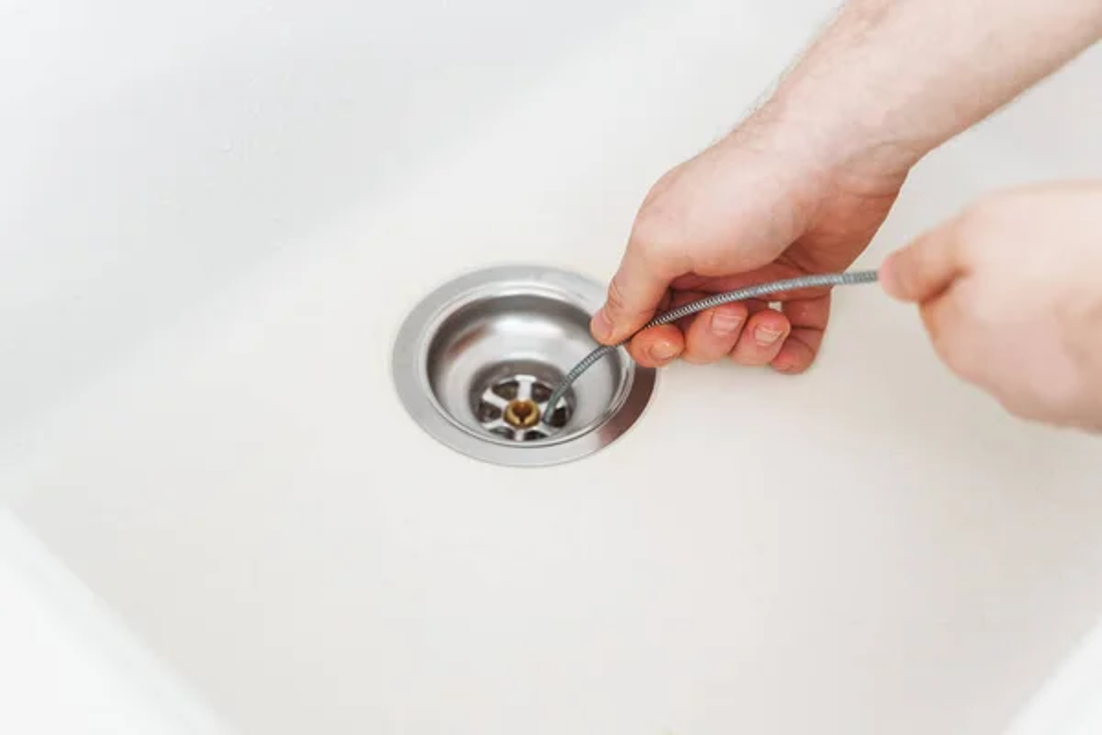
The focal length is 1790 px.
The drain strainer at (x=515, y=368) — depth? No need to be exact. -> 31 inches, roughly.
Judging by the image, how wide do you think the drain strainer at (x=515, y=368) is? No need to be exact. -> Roughly 4 inches.
